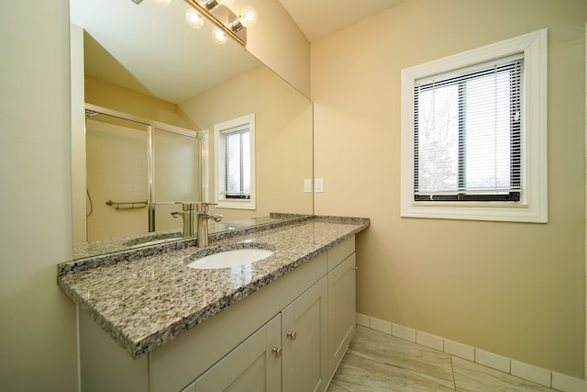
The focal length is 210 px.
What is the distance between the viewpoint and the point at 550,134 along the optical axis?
46.6 inches

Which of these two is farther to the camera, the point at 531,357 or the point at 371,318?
the point at 371,318

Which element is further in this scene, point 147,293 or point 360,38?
point 360,38

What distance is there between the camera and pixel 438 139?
1.51 m

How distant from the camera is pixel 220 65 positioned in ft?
4.19

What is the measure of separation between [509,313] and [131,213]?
2134 millimetres

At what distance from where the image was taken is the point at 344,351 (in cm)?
138

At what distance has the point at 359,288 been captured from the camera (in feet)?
5.93

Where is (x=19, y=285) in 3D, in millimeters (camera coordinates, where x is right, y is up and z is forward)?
(-773, -254, 603)

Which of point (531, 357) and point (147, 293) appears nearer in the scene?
point (147, 293)

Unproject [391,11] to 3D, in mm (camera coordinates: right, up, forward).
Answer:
(743, 1402, 1624)

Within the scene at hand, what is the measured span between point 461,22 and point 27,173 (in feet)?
7.55

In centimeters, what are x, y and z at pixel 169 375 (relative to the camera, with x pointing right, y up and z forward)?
(-26, -38, 46)

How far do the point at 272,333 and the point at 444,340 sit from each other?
144 cm

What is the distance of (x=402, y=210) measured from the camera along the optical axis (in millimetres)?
1596

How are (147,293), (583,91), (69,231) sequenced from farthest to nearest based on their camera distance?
(583,91) → (69,231) → (147,293)

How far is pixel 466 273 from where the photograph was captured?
1416 millimetres

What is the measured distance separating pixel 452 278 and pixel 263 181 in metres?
1.48

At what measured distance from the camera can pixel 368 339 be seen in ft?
5.33

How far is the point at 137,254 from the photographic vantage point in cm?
85

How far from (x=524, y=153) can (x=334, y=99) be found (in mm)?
1332

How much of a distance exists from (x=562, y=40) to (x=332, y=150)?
1.41 m

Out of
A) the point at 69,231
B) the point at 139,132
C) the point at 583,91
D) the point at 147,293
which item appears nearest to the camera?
the point at 147,293
